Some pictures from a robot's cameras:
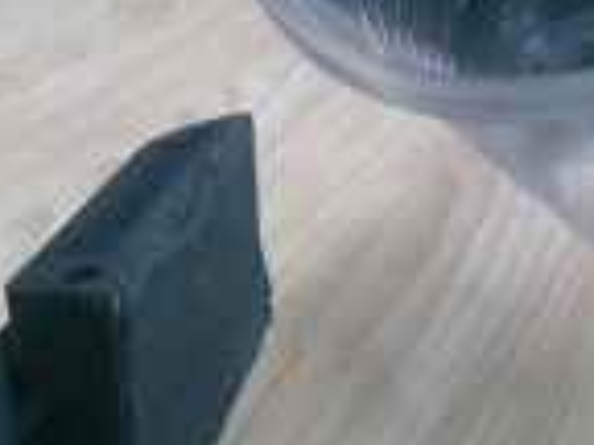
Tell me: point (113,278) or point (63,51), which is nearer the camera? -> point (113,278)
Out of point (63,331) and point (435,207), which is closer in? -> point (63,331)
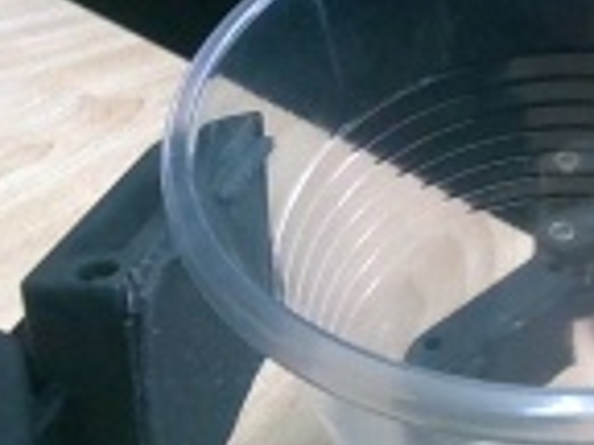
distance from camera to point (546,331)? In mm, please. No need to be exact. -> 143 mm
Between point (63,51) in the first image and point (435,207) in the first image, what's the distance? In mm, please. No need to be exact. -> 163 mm
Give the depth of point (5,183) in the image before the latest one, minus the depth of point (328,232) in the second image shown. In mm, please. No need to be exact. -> 192 mm
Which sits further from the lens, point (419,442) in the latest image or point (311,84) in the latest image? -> point (311,84) in the latest image
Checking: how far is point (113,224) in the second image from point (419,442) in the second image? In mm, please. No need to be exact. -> 34 mm
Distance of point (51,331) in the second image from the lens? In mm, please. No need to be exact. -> 78 mm
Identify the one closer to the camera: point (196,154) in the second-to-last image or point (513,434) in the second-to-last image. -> point (196,154) in the second-to-last image
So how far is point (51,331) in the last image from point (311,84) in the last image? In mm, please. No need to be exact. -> 45 mm
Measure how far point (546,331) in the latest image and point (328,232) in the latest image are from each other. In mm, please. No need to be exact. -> 46 mm
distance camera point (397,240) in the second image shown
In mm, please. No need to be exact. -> 135 mm
